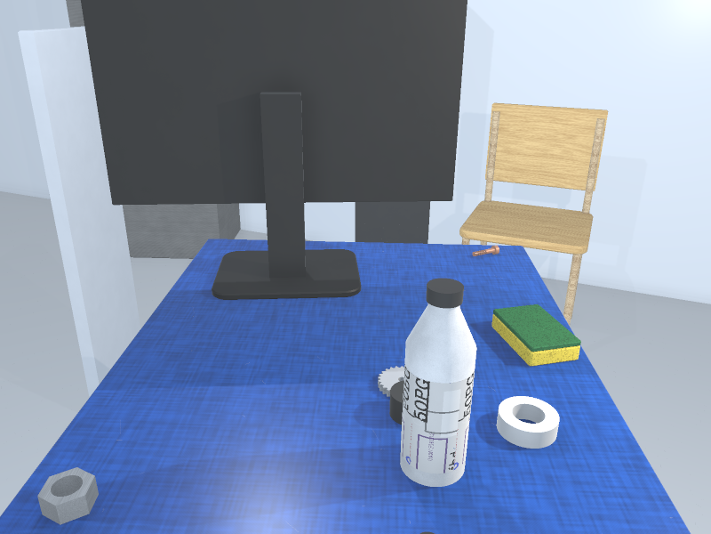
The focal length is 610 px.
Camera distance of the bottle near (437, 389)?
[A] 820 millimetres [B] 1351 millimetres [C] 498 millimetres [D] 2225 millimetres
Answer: C
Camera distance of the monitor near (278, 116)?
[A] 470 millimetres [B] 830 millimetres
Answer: B
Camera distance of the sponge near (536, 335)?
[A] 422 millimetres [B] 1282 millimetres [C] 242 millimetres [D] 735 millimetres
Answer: D
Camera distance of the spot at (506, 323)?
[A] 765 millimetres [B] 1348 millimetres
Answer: A
